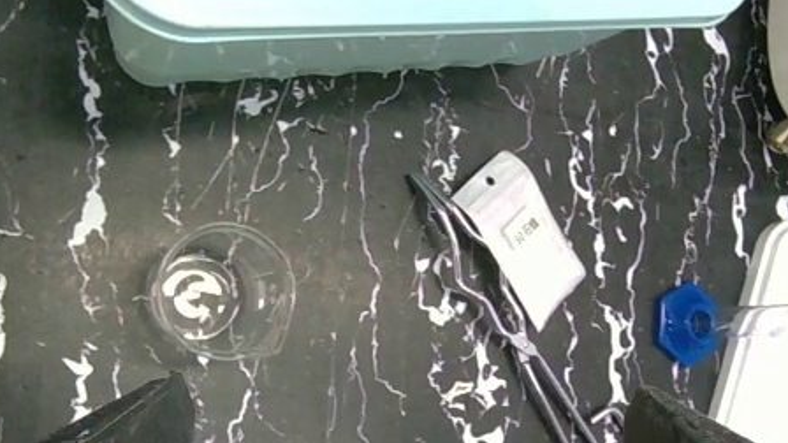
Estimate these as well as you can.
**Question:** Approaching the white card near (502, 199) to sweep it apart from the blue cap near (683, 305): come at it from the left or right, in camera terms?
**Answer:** right

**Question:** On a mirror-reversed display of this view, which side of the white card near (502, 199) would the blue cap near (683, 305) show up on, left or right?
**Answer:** left

